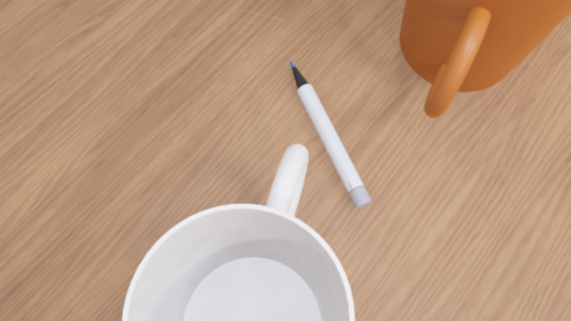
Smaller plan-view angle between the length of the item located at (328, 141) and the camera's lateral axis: 67 deg
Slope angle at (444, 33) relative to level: 85 deg
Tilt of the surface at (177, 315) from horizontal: 83 deg
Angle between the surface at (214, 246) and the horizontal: 85 deg
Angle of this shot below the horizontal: 68 deg
